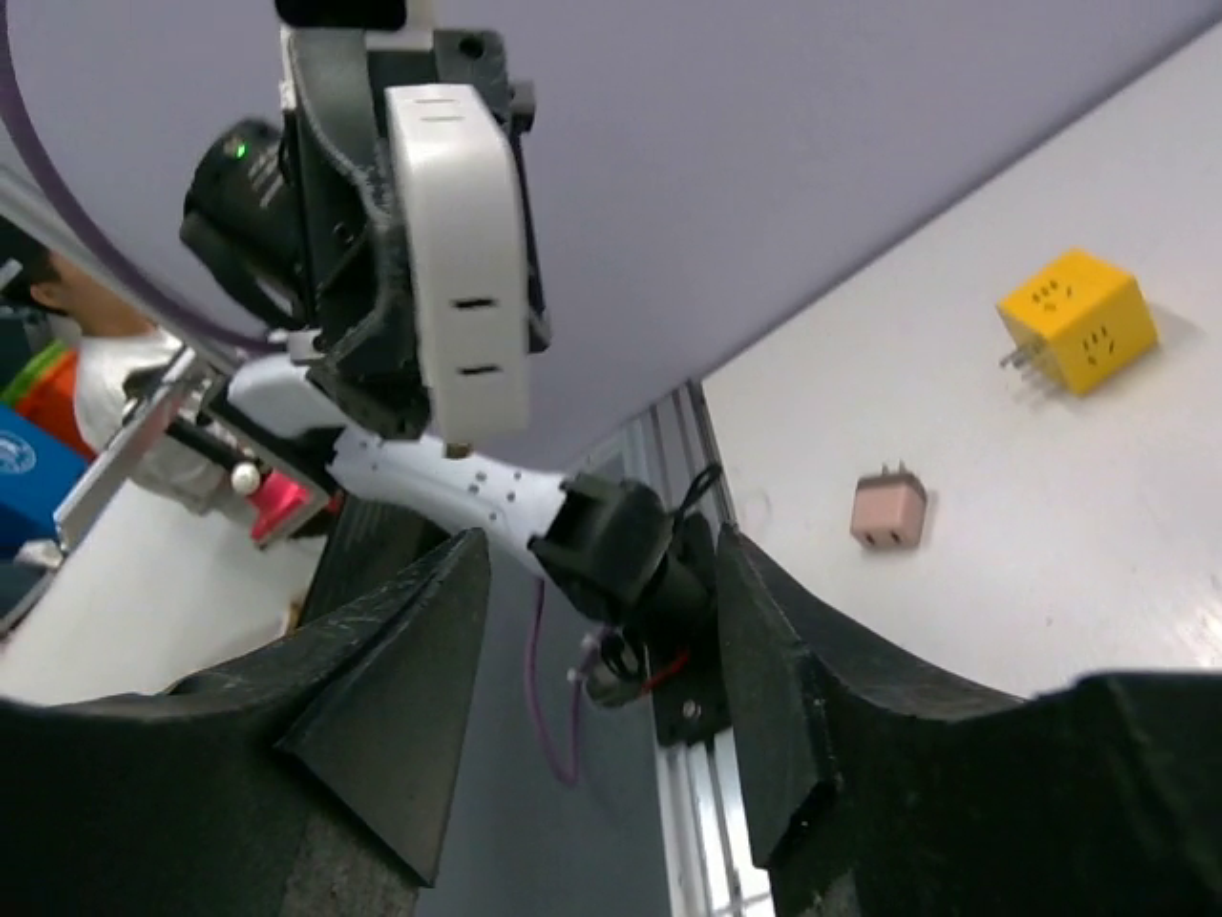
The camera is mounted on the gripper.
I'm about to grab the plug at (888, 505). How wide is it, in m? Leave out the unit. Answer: 0.045
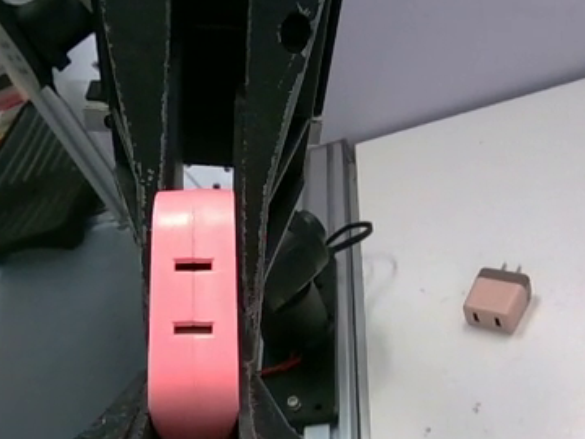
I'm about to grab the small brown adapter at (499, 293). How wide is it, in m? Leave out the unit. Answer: 0.046
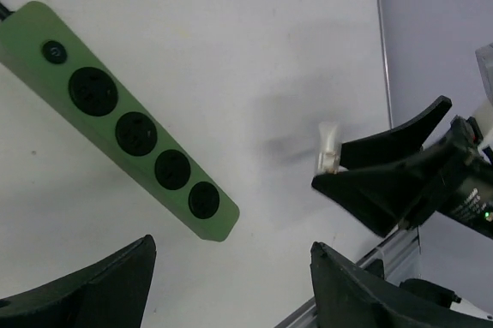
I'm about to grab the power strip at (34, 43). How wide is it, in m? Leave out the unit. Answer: 0.051
